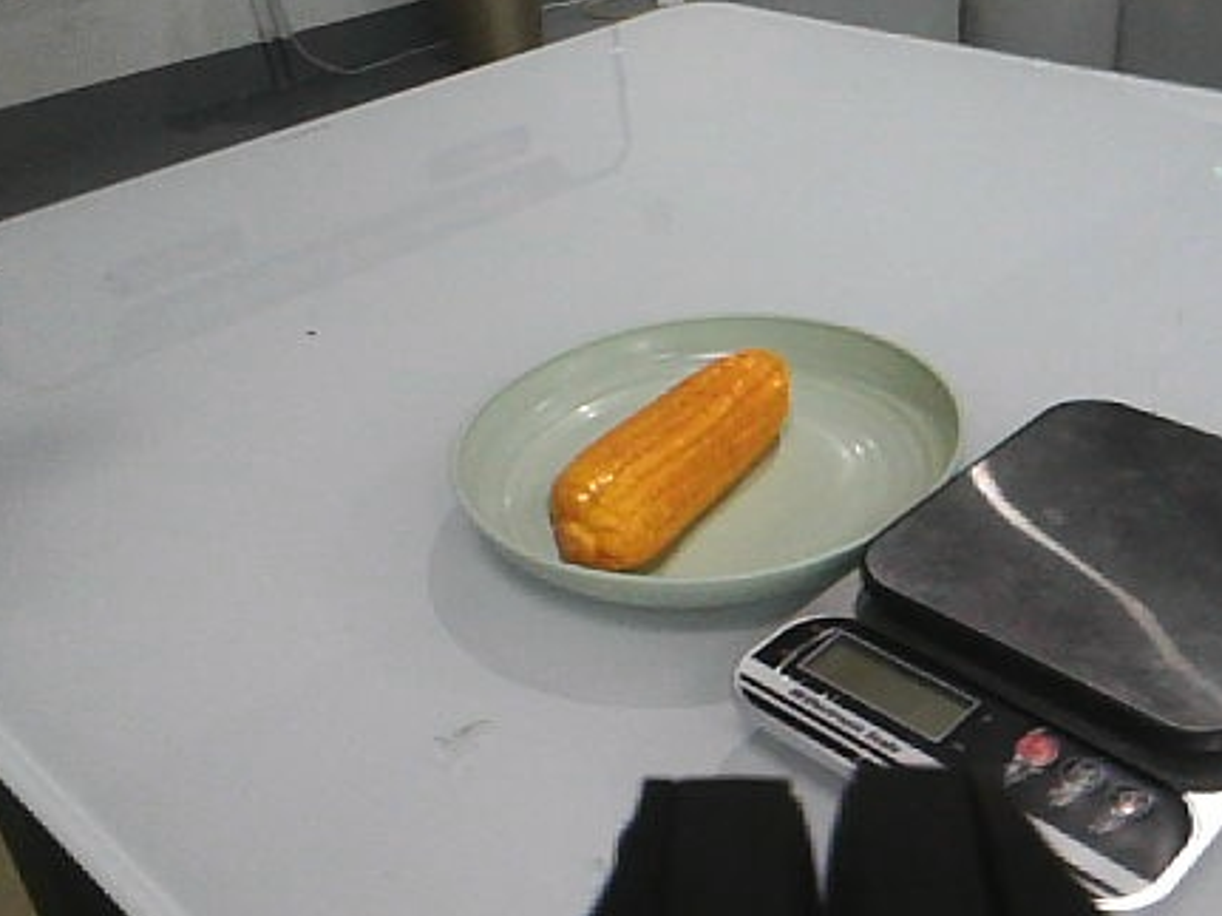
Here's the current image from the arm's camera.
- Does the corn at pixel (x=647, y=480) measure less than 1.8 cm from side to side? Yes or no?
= No
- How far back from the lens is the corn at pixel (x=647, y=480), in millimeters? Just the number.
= 494
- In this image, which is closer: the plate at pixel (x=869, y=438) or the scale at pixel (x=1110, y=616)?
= scale
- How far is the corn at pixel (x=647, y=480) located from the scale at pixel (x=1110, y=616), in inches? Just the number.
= 6.7
